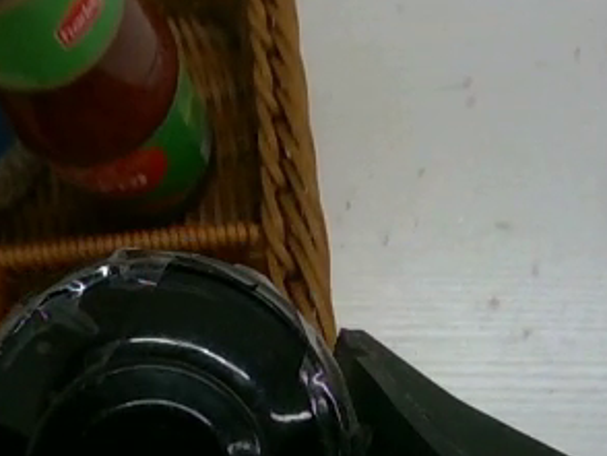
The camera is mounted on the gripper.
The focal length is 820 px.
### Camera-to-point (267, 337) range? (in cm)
10.7 cm

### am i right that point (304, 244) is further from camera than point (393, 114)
No

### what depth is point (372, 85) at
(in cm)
32.9 cm

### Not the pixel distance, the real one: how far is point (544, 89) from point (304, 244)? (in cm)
14.1 cm

